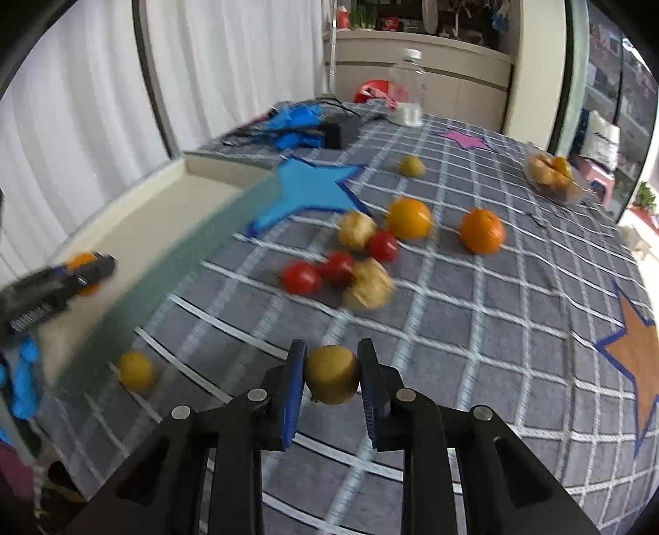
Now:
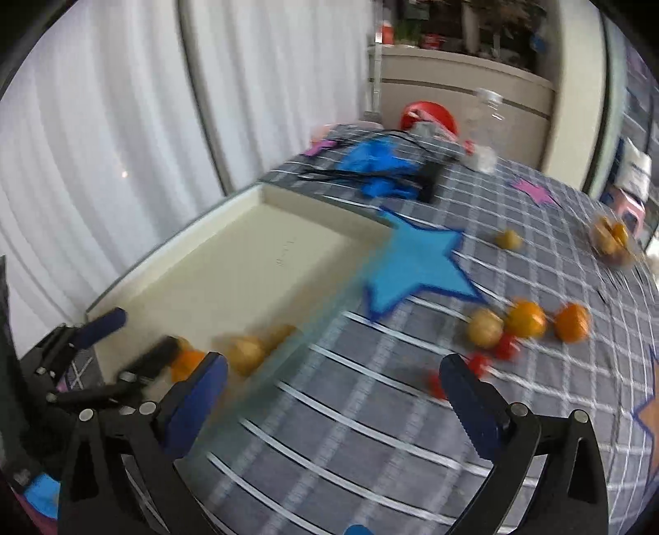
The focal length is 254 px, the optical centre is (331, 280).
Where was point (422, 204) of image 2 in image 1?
[330, 150]
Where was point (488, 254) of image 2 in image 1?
[387, 181]
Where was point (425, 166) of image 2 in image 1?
[334, 117]
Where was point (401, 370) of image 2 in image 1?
[266, 272]
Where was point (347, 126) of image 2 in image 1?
[288, 102]
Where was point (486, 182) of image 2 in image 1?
[409, 133]
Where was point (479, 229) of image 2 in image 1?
[384, 163]
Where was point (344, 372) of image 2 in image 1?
[214, 277]
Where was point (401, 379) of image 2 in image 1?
[264, 280]
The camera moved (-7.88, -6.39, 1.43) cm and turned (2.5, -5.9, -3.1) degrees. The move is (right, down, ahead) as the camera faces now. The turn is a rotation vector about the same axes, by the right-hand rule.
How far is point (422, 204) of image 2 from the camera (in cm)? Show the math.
In image 1: (330, 150)
Lens distortion: too large to triangulate
Depth by eye: about 30.6 cm
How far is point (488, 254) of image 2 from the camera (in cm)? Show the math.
In image 1: (387, 181)
Lens distortion: too large to triangulate
Depth by eye: about 23.7 cm
